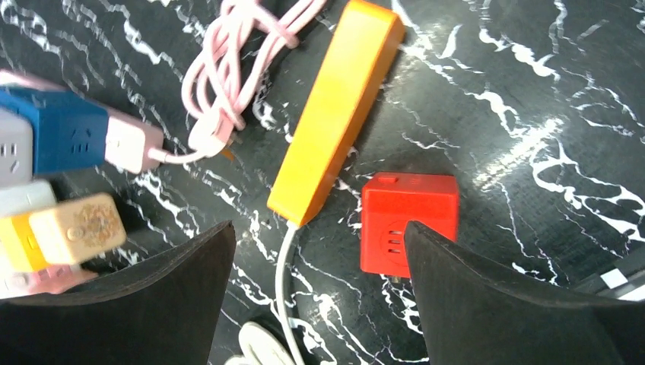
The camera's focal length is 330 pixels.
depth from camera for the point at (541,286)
Somewhere near 0.077 m.
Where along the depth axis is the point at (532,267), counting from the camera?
Its depth is about 0.244 m.
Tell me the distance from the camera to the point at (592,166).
Around 0.218 m.
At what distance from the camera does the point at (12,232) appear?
0.320 m or so.
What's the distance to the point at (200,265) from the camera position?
Depth: 0.107 m.
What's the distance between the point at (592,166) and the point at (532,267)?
approx 0.082 m
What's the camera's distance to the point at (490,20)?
Estimated at 0.219 m.
